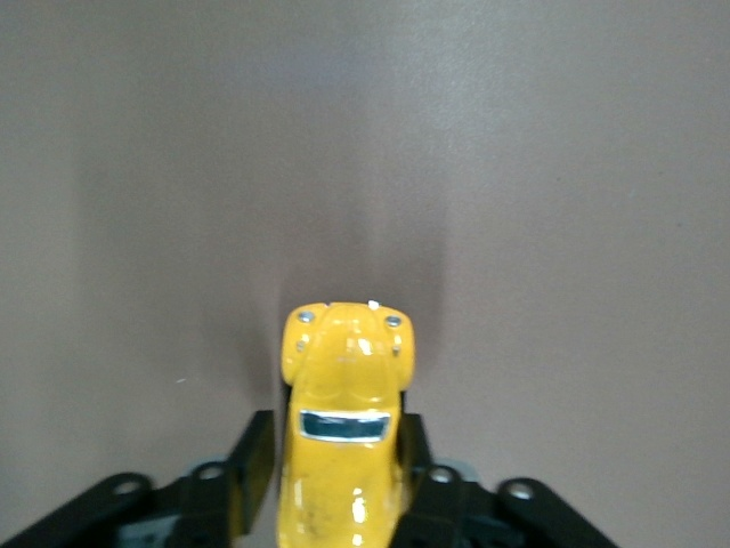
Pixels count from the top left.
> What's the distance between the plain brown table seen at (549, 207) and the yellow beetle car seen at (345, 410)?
That's roughly 4.3 inches.
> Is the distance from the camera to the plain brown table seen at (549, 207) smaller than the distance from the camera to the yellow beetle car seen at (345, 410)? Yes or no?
no
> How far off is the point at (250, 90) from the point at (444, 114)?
Roughly 2.9 inches in a straight line.
